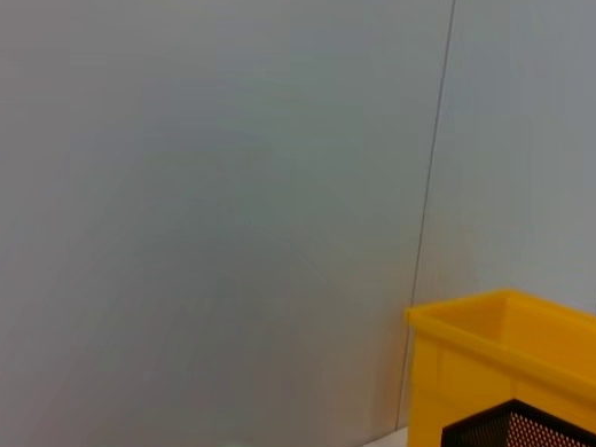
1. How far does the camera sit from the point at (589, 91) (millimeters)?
732 millimeters
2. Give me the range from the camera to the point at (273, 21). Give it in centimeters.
41.6 centimeters
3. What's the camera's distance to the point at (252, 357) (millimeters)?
462 millimeters
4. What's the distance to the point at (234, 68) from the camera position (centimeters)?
40.3 centimeters
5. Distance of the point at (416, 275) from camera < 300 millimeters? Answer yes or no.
no
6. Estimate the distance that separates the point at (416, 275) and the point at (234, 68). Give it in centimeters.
25.7 centimeters
